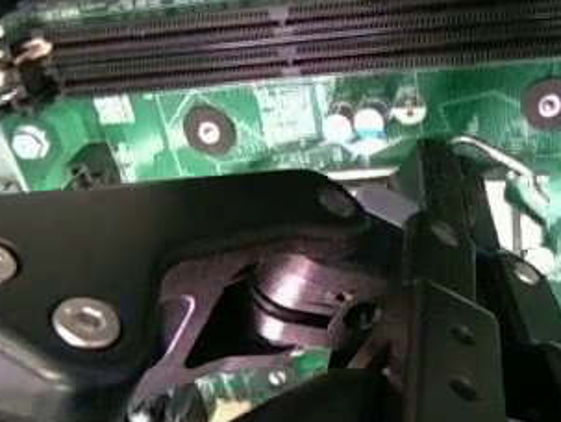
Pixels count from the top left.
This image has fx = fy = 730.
Input: depth check: the point at (452,311) beyond the point at (513,78)?
Output: no
Input: Between the point at (452,311) and the point at (498,87), how far is it? Reply in plain English.
Output: 7.4cm
Input: the depth at the point at (498,87)? Reply in plain English.
Output: I'd estimate 15.1cm.
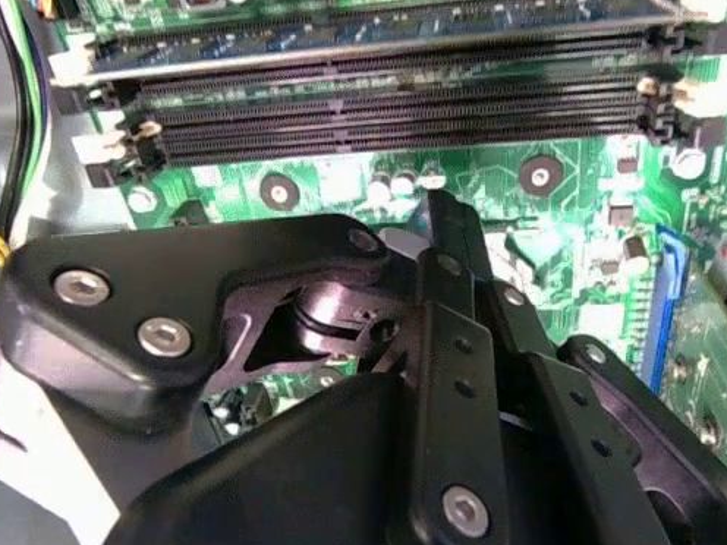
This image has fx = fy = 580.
Input: depth check: the point at (142,487) beyond the point at (569,312)?
Output: no
Input: Between the point at (75,217) and the point at (569,312), how far is it? Reply in plain English.
Output: 16.8cm
Input: the depth at the point at (348,396)? Reply in plain English.
Output: I'd estimate 8.1cm.
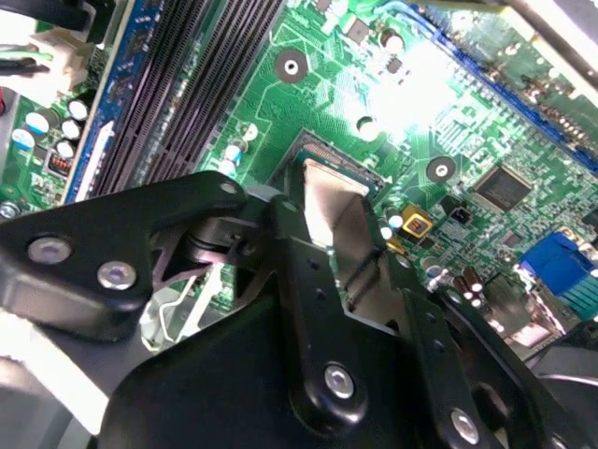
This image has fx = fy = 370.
Input: depth check: the point at (287,384) beyond the point at (480,272)?
Output: no
Input: Between the point at (531,39) and the point at (473,108), how far is it? Reply in plain English.
Output: 8.4cm
Input: the depth at the point at (315,83)? Reply in plain English.
Output: I'd estimate 13.8cm.
